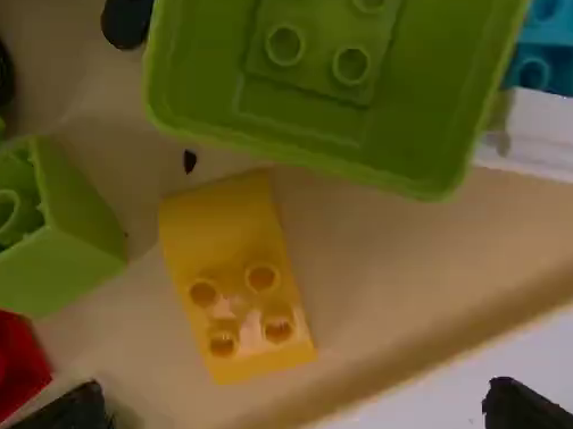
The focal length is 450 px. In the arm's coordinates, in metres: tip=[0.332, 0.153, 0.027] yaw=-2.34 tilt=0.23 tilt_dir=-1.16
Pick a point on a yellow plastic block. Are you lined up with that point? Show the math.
Yellow plastic block: at (240, 279)
Going straight down, the gripper lands at: (287, 335)
Error right in the picture ≈ -0.012 m
Error up in the picture ≈ 0.017 m
Picture right, in the arm's axes = (cos(yaw), sin(yaw)) = (cos(-2.34), sin(-2.34)) = (-0.696, -0.718)
Picture up, in the arm's axes = (-sin(yaw), cos(yaw)) = (0.718, -0.696)
Move = error right × picture right + error up × picture up = -0.012 × (-0.696, -0.718) + 0.017 × (0.718, -0.696) = (0.021, -0.003) m
Target = tip + move = (0.332, 0.153) + (0.021, -0.003) = (0.353, 0.150) m
Distance to move = √(0.021² + (-0.003)²) = 0.021 m
Lined up (within 0.02 m)? 0.021 ≥ 0.02, so no
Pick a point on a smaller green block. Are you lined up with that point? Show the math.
Smaller green block: at (54, 223)
Going straight down, the gripper lands at: (287, 335)
Error right in the picture ≈ -0.054 m
Error up in the picture ≈ 0.037 m
Picture right, in the arm's axes = (cos(yaw), sin(yaw)) = (cos(-2.34), sin(-2.34)) = (-0.696, -0.718)
Picture up, in the arm's axes = (-sin(yaw), cos(yaw)) = (0.718, -0.696)
Move = error right × picture right + error up × picture up = -0.054 × (-0.696, -0.718) + 0.037 × (0.718, -0.696) = (0.064, 0.013) m
Target = tip + move = (0.332, 0.153) + (0.064, 0.013) = (0.396, 0.166) m
Distance to move = √(0.064² + 0.013²) = 0.065 m
Lined up (within 0.02 m)? 0.065 ≥ 0.02, so no
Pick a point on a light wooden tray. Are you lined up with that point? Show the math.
Light wooden tray: at (413, 275)
Going straight down, the gripper lands at: (287, 335)
Error right in the picture ≈ 0.043 m
Error up in the picture ≈ 0.011 m
Picture right, in the arm's axes = (cos(yaw), sin(yaw)) = (cos(-2.34), sin(-2.34)) = (-0.696, -0.718)
Picture up, in the arm's axes = (-sin(yaw), cos(yaw)) = (0.718, -0.696)
Move = error right × picture right + error up × picture up = 0.043 × (-0.696, -0.718) + 0.011 × (0.718, -0.696) = (-0.022, -0.039) m
Target = tip + move = (0.332, 0.153) + (-0.022, -0.039) = (0.310, 0.114) m
Distance to move = √((-0.022)² + (-0.039)²) = 0.045 m
Lined up (within 0.02 m)? 0.045 ≥ 0.02, so no
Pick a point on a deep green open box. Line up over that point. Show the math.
Deep green open box: at (343, 69)
Going straight down, the gripper lands at: (287, 335)
Error right in the picture ≈ 0.014 m
Error up in the picture ≈ 0.070 m
Picture right, in the arm's axes = (cos(yaw), sin(yaw)) = (cos(-2.34), sin(-2.34)) = (-0.696, -0.718)
Picture up, in the arm's axes = (-sin(yaw), cos(yaw)) = (0.718, -0.696)
Move = error right × picture right + error up × picture up = 0.014 × (-0.696, -0.718) + 0.070 × (0.718, -0.696) = (0.041, -0.059) m
Target = tip + move = (0.332, 0.153) + (0.041, -0.059) = (0.373, 0.094) m
Distance to move = √(0.041² + (-0.059)²) = 0.072 m
Already lined up (within 0.02 m)? 0.072 ≥ 0.02, so no
